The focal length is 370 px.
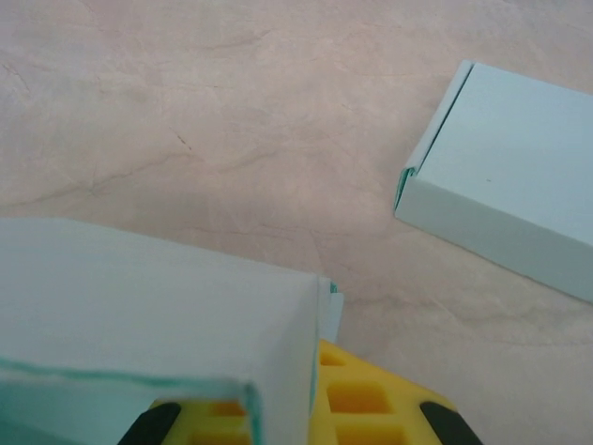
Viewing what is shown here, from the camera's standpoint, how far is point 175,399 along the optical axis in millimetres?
64

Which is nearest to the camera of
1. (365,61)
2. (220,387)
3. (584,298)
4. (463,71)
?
(220,387)

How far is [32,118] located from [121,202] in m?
0.120

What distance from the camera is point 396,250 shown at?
210mm

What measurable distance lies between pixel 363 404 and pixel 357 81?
26.0 centimetres

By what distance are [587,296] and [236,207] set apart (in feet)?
0.640

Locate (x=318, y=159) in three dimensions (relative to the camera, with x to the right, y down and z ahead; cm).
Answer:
(1.5, -4.2, 24.6)

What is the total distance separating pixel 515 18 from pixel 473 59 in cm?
7.3

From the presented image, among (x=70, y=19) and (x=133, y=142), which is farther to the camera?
(x=70, y=19)

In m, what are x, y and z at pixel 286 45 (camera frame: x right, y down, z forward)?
(-0.008, -0.150, 0.312)

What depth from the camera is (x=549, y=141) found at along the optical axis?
193 millimetres

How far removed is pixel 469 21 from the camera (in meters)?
0.320

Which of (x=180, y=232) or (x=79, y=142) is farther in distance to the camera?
(x=79, y=142)

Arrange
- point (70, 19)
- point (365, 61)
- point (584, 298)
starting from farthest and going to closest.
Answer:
point (70, 19) → point (365, 61) → point (584, 298)

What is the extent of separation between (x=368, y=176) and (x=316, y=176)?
3.3 cm

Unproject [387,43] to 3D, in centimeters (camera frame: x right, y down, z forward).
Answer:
(7.6, -15.0, 30.8)

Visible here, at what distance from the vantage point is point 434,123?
20.3 cm

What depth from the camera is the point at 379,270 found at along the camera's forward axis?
0.204 meters

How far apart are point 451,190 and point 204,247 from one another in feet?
0.453

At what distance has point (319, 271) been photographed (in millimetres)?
205

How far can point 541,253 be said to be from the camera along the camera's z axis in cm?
18.1

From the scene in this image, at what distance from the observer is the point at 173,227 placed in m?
0.223

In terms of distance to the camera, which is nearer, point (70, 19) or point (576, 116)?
point (576, 116)
